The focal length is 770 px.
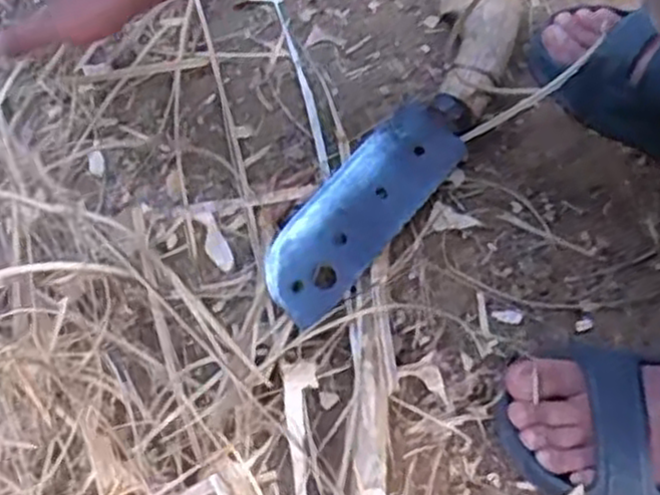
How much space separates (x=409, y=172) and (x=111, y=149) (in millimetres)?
252

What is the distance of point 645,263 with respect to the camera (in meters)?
0.641

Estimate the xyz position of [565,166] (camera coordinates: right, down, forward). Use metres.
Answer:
(0.203, -0.071, 0.676)

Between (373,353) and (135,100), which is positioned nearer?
(373,353)

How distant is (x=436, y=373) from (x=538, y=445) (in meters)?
0.088

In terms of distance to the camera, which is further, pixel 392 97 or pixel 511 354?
pixel 392 97

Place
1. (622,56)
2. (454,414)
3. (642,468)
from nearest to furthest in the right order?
(642,468) < (454,414) < (622,56)

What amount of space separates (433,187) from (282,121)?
0.144 m

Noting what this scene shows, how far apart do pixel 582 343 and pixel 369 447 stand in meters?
0.190

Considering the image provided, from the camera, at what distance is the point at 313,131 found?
2.199 feet

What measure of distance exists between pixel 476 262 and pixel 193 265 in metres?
0.232

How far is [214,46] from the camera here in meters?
0.696

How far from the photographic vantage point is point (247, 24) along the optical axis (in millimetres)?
707

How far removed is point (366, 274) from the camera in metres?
0.603

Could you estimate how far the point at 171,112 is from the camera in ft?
2.185

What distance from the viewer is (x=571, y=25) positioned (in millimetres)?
692

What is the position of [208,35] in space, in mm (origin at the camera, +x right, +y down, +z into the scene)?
(-112, -195, 702)

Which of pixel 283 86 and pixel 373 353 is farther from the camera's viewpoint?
pixel 283 86

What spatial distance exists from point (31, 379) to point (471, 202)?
1.213 ft

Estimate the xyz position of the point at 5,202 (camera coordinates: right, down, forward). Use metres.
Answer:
(-0.228, -0.032, 0.534)

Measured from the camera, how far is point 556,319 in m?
0.622

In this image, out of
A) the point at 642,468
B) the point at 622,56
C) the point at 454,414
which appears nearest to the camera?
the point at 642,468

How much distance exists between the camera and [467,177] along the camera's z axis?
0.662 metres
